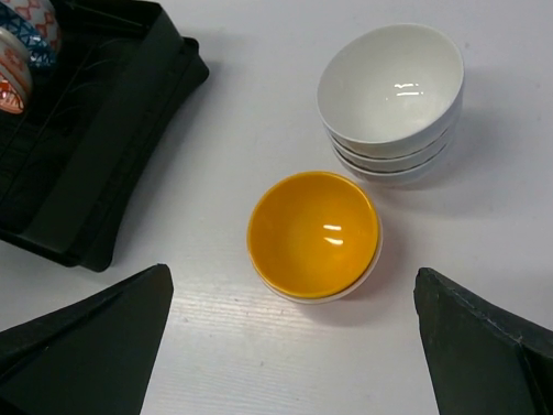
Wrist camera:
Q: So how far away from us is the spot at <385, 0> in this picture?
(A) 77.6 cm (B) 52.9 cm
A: (B)
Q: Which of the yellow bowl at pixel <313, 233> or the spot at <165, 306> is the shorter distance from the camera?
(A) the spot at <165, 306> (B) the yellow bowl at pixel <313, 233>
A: (A)
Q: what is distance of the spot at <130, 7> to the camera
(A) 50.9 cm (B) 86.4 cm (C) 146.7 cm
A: (A)
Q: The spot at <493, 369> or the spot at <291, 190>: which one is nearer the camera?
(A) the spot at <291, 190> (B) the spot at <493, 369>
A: (B)
